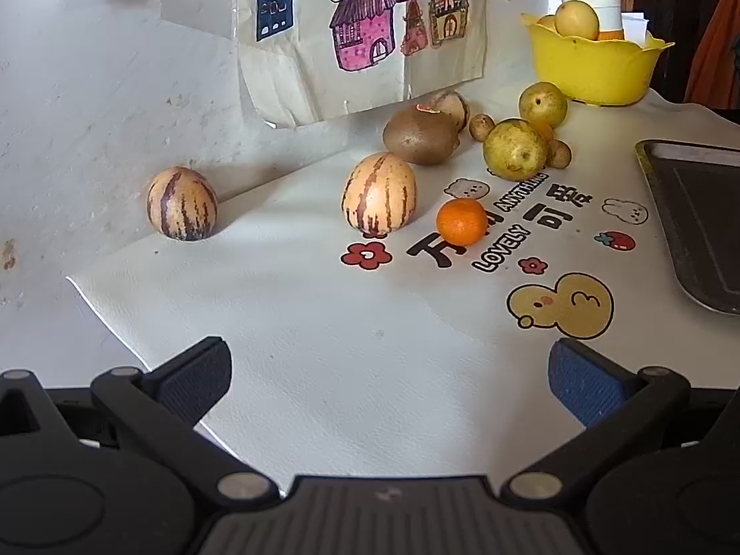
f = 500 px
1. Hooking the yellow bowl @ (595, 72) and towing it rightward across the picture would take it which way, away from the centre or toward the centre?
away from the centre
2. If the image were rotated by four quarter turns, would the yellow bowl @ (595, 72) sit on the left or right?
right
